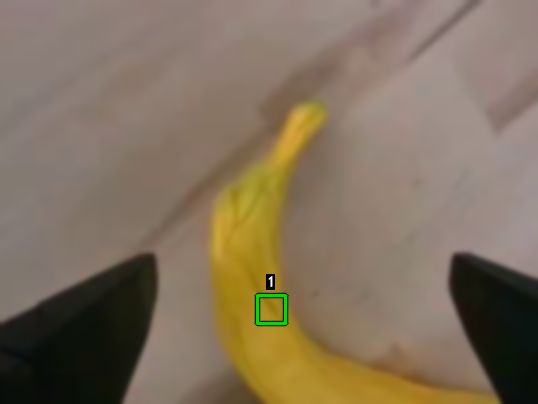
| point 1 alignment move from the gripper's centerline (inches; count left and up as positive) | (0.4, -0.8) |
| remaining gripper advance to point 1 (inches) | 0.5 |
